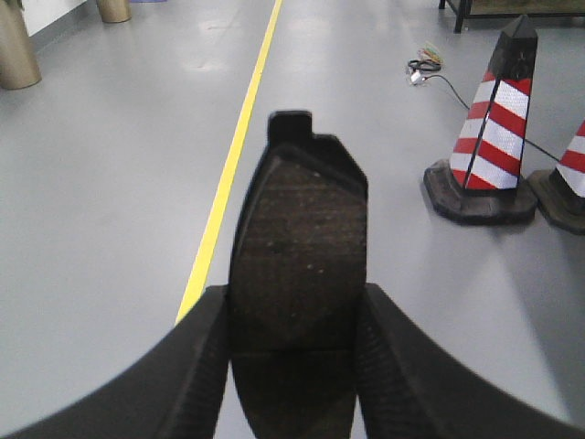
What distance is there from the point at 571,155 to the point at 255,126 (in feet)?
4.527

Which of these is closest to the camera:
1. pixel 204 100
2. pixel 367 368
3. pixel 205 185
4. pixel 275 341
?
pixel 367 368

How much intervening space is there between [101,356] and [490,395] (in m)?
1.364

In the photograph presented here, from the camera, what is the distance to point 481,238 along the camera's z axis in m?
1.581

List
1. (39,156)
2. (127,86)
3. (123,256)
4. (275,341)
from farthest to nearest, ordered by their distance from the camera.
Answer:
(127,86) > (39,156) > (123,256) > (275,341)

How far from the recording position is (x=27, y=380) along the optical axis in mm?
1201

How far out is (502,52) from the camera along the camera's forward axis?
1431 millimetres

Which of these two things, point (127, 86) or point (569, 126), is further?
point (127, 86)

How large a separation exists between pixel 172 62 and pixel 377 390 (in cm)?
321.8

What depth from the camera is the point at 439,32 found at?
3.311 m

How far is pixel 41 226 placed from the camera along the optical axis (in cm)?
171.5

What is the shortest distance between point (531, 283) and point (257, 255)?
1.500 metres

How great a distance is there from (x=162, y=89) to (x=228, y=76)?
0.417 metres

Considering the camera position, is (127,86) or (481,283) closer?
(481,283)

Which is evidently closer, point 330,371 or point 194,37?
point 330,371

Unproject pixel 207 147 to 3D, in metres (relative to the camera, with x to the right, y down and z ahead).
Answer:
(-0.401, -0.269, 2.133)

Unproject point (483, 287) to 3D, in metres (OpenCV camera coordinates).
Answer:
(0.591, 0.259, 1.403)

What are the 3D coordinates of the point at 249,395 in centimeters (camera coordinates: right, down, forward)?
(-1.3, 5.9, 13.9)

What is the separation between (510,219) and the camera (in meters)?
1.622

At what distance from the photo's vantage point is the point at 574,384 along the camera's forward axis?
1141 mm

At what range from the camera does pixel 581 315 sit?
4.286 feet

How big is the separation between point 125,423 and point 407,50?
3.280m

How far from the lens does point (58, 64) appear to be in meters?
3.102
